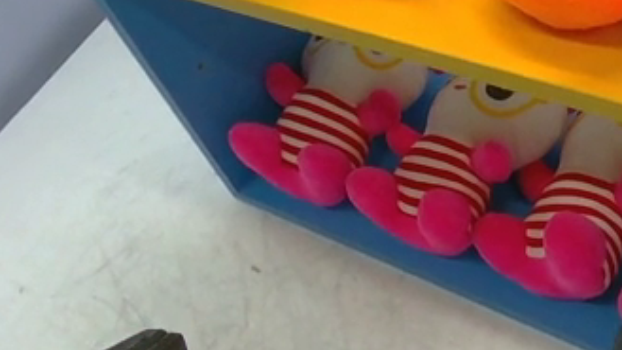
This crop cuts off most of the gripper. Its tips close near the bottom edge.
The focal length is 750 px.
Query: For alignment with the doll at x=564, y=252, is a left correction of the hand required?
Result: no
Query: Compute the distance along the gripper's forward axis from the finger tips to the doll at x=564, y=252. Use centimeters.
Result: roughly 22.2 centimeters
